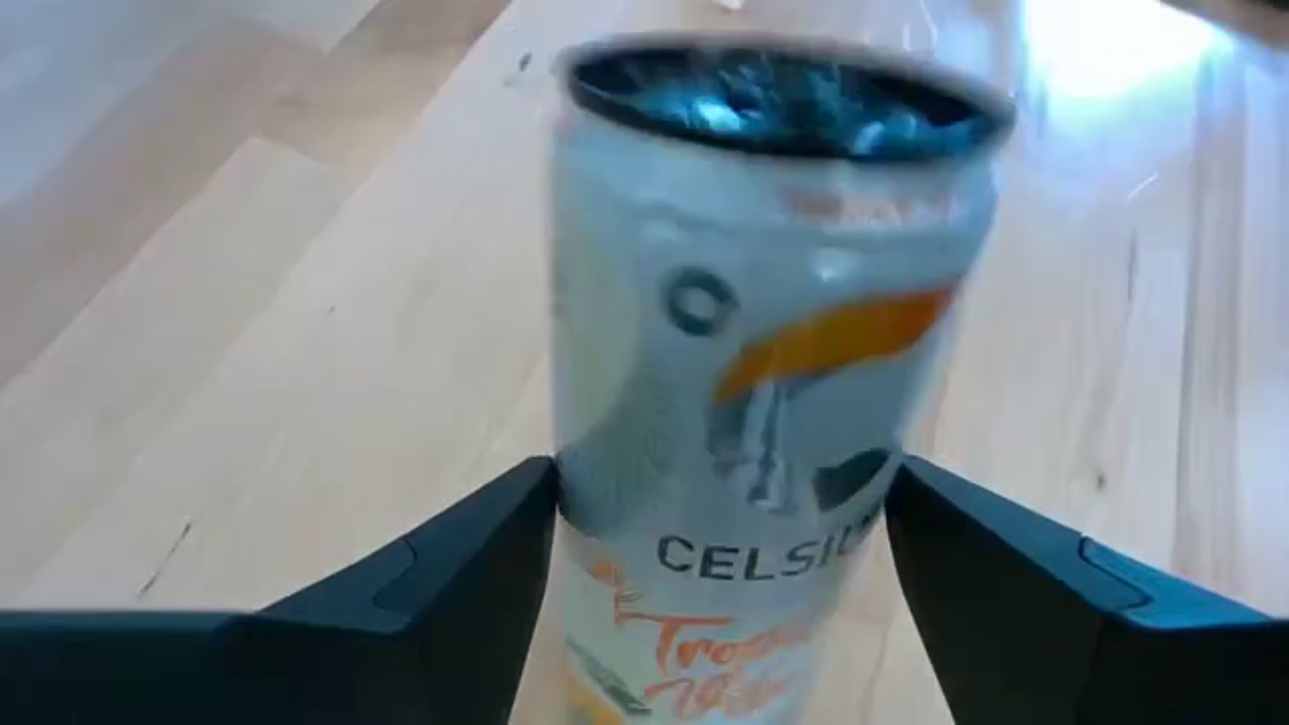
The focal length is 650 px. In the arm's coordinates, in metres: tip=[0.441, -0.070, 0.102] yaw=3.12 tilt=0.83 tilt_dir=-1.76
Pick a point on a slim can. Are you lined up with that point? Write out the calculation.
Slim can: at (772, 184)
Going straight down, the gripper lands at: (710, 482)
Error right in the image ≈ -0.005 m, ignoring height (the point only appears right of the landing spot because of the viewpoint)
Error up in the image ≈ 0.019 m
Image right, in the arm's axes = (cos(yaw), sin(yaw)) = (cos(3.12), sin(3.12)) = (-1.000, 0.022)
Image up, in the arm's axes = (-sin(yaw), cos(yaw)) = (-0.022, -1.000)
Move = error right × image right + error up × image up = -0.005 × (-1.000, 0.022) + 0.019 × (-0.022, -1.000) = (0.005, -0.019) m
Goal = tip + move = (0.441, -0.070) + (0.005, -0.019) = (0.446, -0.089) m
Length of the move = √(0.005² + (-0.019)²) = 0.01965 m
Lined up (within 0.02 m)? 0.01965 < 0.02, so yes
